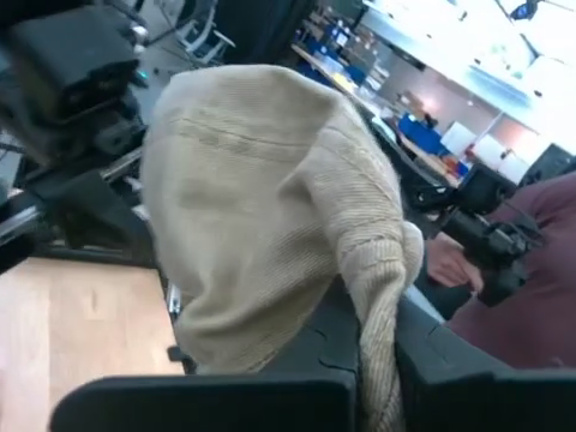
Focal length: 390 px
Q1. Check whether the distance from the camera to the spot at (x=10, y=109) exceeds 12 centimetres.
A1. Yes.

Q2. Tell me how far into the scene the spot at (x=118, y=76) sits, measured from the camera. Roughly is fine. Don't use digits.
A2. Twenty-three centimetres.

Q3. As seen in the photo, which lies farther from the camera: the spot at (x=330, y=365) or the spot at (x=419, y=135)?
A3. The spot at (x=419, y=135).

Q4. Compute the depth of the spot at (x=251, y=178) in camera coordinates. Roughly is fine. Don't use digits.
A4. Fourteen centimetres.

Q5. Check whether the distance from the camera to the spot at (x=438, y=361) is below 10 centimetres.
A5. Yes.

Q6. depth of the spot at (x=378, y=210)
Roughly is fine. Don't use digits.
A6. Ten centimetres.

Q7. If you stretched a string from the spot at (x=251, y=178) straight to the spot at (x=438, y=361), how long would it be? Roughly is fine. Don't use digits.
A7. Nine centimetres.

